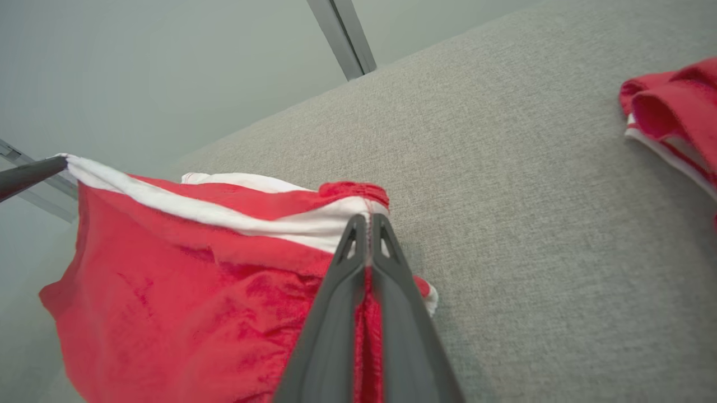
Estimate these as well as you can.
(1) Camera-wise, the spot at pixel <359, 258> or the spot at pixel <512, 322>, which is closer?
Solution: The spot at pixel <359, 258>.
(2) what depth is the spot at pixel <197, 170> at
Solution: 337 millimetres.
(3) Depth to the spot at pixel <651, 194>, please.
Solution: 117 millimetres.
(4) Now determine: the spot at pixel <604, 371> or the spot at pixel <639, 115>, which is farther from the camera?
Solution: The spot at pixel <639, 115>.
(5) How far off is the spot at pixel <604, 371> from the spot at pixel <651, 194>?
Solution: 80 millimetres.
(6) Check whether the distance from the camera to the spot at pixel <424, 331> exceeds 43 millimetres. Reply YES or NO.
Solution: YES.
